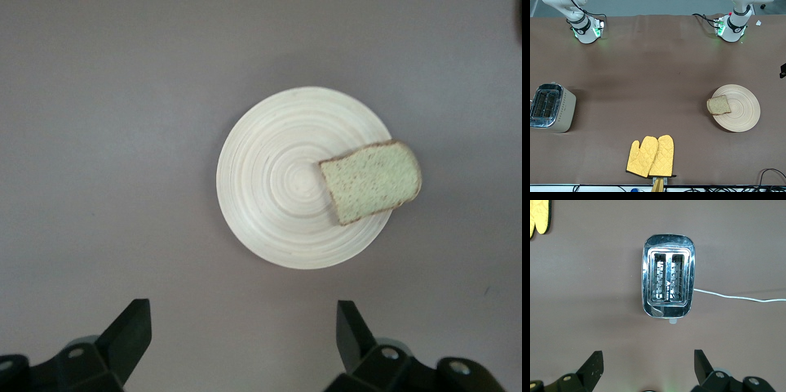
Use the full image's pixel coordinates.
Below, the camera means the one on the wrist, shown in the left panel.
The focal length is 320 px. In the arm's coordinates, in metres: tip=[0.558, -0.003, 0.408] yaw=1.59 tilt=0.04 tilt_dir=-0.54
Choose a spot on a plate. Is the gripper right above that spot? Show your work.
Plate: at (277, 197)
Spot straight below the gripper: (262, 207)
Offset right in the image ≈ 0.026 m
Offset up in the image ≈ 0.015 m
Image right, in the arm's axes = (cos(yaw), sin(yaw)) = (cos(1.59), sin(1.59)) = (-0.019, 1.000)
Image up, in the arm's axes = (-sin(yaw), cos(yaw)) = (-1.000, -0.019)
Move = offset right × image right + offset up × image up = 0.026 × (-0.019, 1.000) + 0.015 × (-1.000, -0.019) = (-0.015, 0.026) m
Target = tip + move = (0.558, -0.003) + (-0.015, 0.026) = (0.543, 0.023) m
Distance to move = √((-0.015)² + 0.026²) = 0.030 m
Lined up (within 0.02 m)? 0.030 ≥ 0.02, so no
